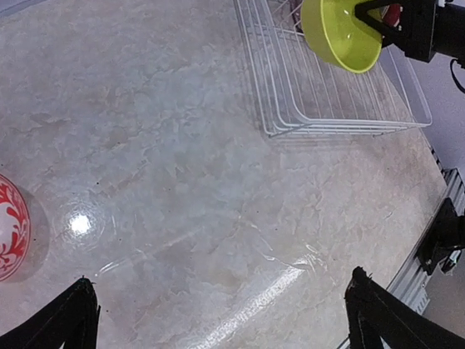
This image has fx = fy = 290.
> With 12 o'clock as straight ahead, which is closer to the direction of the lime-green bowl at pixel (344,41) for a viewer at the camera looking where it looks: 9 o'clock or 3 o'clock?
3 o'clock
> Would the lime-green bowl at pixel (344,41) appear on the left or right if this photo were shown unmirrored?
right
